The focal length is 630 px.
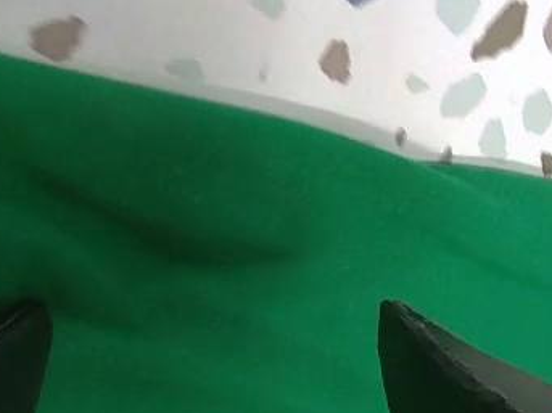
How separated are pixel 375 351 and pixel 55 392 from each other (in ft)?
0.30

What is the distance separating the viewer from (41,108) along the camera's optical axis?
0.412 feet

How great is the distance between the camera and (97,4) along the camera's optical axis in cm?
12.5

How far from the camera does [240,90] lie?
14.7 cm

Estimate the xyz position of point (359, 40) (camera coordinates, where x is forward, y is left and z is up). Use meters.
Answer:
(0.156, -0.020, 0.041)

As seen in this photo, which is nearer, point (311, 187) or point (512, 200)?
point (311, 187)

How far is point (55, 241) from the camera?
140mm

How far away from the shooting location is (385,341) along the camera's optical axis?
5.55 inches

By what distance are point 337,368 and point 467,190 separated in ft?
0.21

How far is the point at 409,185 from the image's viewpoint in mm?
173

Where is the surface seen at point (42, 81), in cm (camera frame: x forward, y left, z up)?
(12.5, 4.7, 2.5)

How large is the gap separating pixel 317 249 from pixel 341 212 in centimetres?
1.2

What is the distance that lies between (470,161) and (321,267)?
5.9 centimetres

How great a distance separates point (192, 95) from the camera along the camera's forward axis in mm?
142

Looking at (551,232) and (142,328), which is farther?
(551,232)

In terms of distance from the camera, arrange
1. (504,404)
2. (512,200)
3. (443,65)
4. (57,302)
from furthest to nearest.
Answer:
(512,200) > (443,65) > (57,302) > (504,404)

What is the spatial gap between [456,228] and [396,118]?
0.04 meters

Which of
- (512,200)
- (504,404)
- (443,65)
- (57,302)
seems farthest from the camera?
(512,200)

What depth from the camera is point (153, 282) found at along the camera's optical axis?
0.15 metres

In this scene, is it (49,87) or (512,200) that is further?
(512,200)

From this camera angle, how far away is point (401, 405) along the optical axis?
5.01 inches

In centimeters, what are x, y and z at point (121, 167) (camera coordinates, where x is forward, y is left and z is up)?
(13.7, 3.4, 0.9)
